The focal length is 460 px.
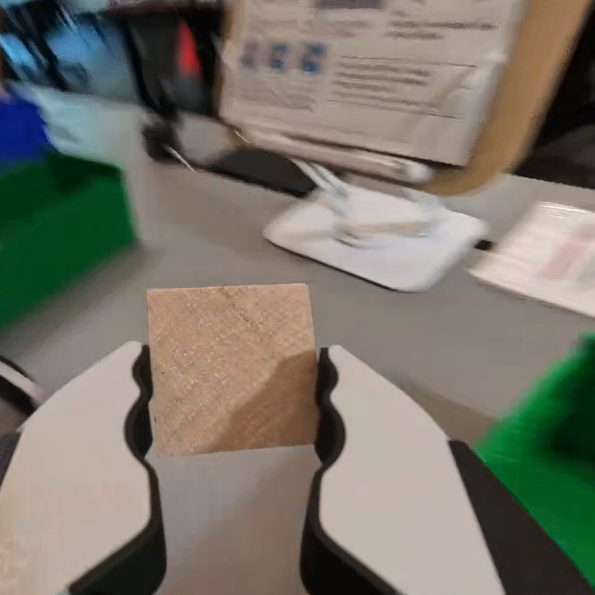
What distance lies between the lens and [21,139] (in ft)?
3.07

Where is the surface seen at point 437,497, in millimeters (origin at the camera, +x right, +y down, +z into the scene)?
(24, 36, 79)

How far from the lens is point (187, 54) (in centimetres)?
335.1

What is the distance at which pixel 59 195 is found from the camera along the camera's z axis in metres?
0.74

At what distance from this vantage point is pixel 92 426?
0.09 meters

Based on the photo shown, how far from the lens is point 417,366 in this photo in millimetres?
435

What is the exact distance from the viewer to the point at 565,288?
0.50 meters

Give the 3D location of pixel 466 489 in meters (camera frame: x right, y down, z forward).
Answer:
(0.030, 0.035, 0.081)

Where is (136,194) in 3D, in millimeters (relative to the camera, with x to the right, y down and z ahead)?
(-275, -163, 778)

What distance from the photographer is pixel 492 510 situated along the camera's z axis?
0.254 feet

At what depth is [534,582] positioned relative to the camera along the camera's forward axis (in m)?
0.07

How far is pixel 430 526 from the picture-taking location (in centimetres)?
7.3
